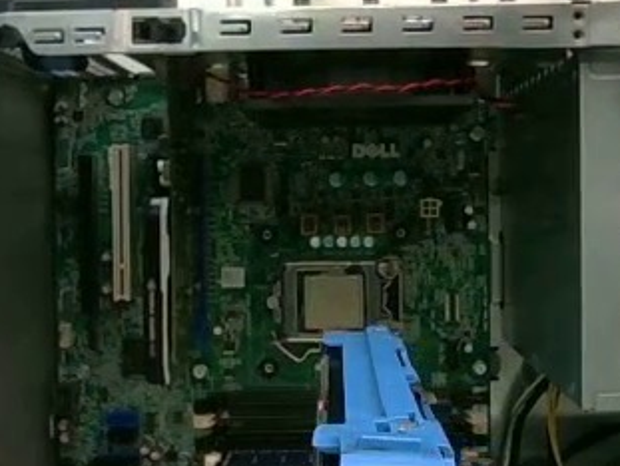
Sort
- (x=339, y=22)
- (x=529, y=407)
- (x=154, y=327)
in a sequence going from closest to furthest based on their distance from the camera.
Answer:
(x=339, y=22)
(x=154, y=327)
(x=529, y=407)

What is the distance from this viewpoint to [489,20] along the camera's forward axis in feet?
0.926

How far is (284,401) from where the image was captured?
444 millimetres

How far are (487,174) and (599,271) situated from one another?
0.148 m

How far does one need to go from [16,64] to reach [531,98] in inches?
9.73

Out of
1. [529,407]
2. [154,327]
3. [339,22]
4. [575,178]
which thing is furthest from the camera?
[529,407]

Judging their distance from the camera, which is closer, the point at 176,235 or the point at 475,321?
the point at 176,235

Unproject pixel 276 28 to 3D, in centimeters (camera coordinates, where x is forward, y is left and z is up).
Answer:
(28.4, 1.2, 7.4)

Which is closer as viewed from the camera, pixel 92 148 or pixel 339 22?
pixel 339 22

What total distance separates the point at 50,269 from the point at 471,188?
0.788ft

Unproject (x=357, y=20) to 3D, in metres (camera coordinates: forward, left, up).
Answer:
(0.283, -0.017, 0.077)

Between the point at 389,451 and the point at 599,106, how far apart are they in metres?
0.200

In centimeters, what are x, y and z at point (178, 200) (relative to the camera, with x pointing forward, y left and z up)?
(38.1, 6.3, 1.6)

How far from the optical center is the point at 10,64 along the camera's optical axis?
36.4cm

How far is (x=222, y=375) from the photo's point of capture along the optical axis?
1.468 ft

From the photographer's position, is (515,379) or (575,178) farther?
(515,379)

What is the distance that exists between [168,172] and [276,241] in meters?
0.091

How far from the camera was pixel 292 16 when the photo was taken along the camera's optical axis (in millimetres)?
284

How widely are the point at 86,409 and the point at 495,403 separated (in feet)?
0.758

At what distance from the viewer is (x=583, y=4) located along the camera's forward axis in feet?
0.921

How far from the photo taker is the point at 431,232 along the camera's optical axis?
0.441m

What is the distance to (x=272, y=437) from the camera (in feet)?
1.443

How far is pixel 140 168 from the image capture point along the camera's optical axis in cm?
44.0
